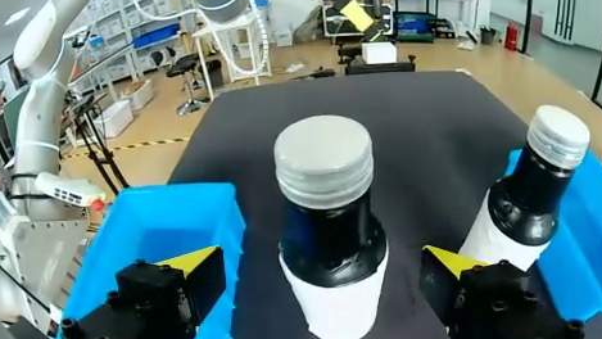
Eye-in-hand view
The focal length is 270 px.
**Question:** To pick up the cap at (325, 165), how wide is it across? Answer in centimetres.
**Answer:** Best guess: 4cm.

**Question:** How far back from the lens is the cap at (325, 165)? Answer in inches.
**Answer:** Roughly 4in.

